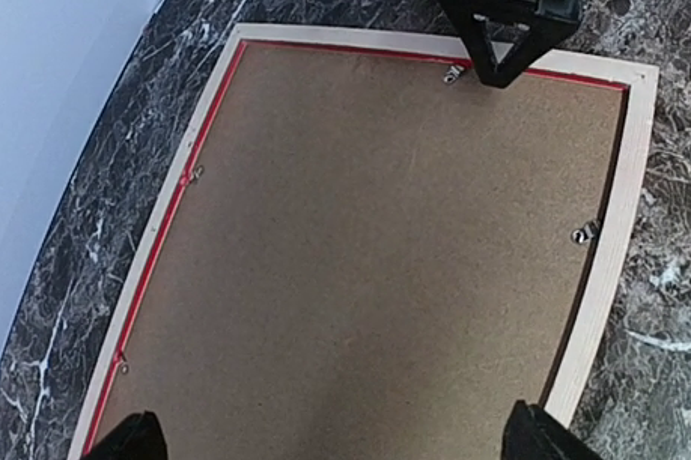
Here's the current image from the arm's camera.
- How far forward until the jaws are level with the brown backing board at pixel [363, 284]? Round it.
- Approx. 8 inches.
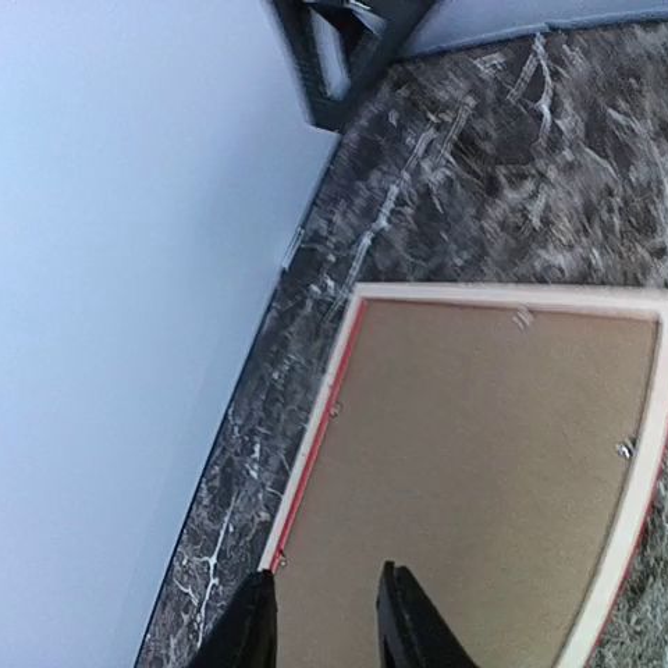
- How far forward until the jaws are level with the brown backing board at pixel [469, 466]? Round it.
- Approx. 9 inches.
